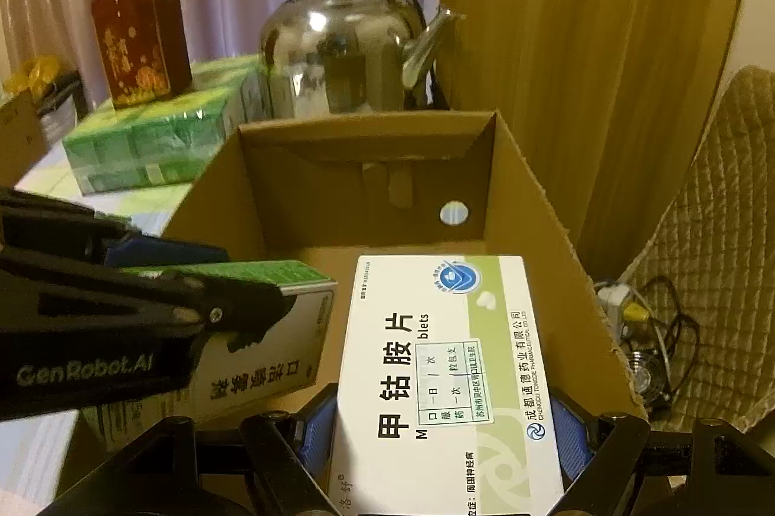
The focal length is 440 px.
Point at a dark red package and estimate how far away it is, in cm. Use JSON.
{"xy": [135, 46], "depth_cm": 39.1}
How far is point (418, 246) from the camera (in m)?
0.406
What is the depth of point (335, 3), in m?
0.447
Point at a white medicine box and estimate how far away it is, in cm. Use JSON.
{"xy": [445, 382], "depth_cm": 13.3}
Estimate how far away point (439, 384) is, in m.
0.132
